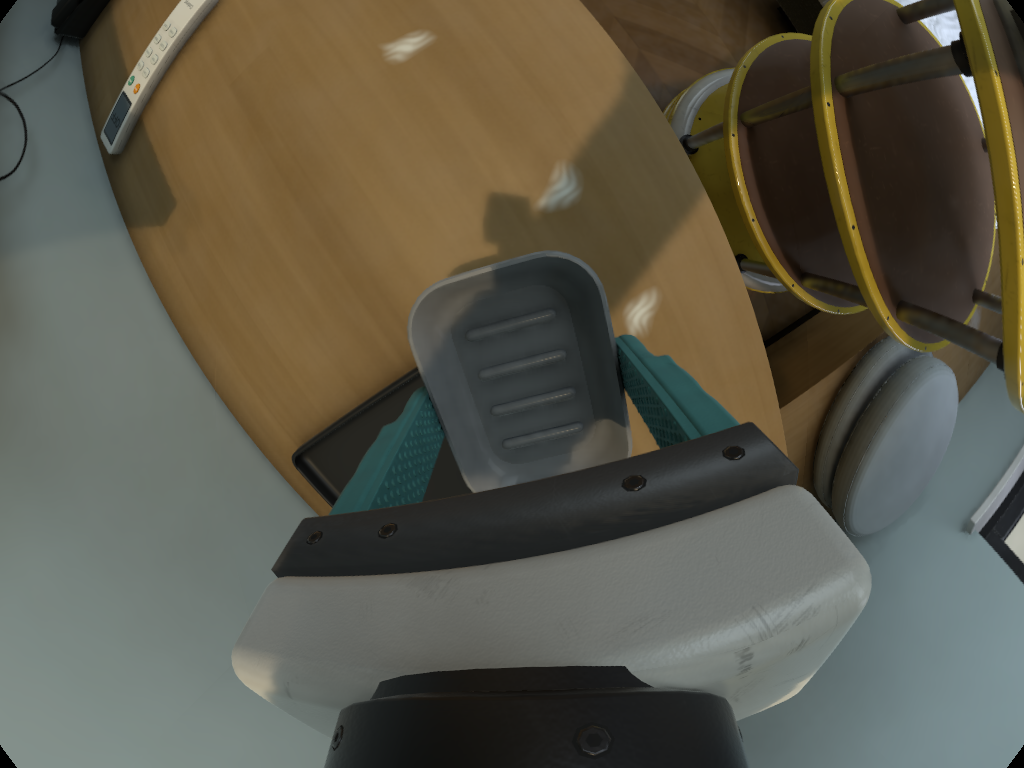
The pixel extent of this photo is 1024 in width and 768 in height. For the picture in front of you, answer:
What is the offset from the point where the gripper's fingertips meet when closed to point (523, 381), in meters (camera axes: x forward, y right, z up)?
(0.003, -0.001, 0.001)

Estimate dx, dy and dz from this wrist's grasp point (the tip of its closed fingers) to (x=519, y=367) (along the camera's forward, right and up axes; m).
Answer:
(-0.003, -0.004, 0.008)

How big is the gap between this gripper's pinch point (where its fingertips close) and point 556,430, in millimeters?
31

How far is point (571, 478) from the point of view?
0.073m

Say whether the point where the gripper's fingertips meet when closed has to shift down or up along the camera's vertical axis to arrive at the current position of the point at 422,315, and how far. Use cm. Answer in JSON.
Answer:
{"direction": "up", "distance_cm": 3.0}

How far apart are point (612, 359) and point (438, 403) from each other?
83 millimetres

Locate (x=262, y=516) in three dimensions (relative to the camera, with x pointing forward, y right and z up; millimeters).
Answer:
(273, -223, -119)

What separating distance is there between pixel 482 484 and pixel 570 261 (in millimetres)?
123

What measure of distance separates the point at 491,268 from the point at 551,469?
114 millimetres

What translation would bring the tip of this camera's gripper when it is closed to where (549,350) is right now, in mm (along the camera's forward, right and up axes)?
(-3, 11, 16)

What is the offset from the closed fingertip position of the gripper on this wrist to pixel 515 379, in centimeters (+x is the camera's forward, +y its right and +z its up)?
(0.3, -0.5, 0.2)

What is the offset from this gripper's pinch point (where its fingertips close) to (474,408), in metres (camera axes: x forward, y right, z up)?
(0.009, -0.027, -0.013)

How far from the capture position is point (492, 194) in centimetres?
22.5

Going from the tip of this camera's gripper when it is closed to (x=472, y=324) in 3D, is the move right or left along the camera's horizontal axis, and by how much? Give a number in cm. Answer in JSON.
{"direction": "left", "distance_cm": 2.6}

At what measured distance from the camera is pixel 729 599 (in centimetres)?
3.7

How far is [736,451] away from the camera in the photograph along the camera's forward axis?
0.063m

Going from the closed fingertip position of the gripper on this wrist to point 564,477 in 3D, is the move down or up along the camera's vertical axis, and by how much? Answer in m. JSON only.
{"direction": "down", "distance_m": 0.019}

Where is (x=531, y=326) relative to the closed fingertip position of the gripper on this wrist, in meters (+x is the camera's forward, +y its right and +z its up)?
(-0.008, 0.002, 0.027)

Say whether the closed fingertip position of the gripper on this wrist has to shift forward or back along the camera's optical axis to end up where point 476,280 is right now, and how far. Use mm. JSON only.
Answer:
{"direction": "back", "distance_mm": 28}

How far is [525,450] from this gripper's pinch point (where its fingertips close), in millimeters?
41
